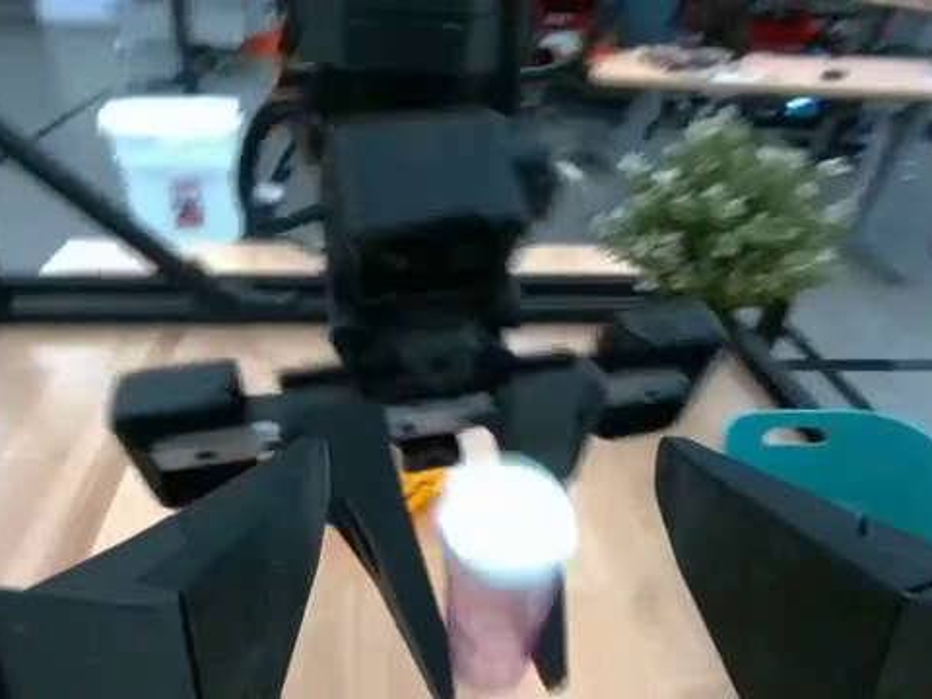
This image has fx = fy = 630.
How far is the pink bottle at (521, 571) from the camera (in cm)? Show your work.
True size ~ 2.3 cm
Edge pixels: (446, 579), (562, 568)
Apparent size = sqrt((562 - 446)**2 + (579 - 568)**2) = 117 px
Depth = focal length * true size / apparent size = 630 * 2.3 / 117 = 12.4 cm
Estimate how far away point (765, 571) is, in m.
0.08
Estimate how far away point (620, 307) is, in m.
0.64
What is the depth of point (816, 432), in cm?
42.8
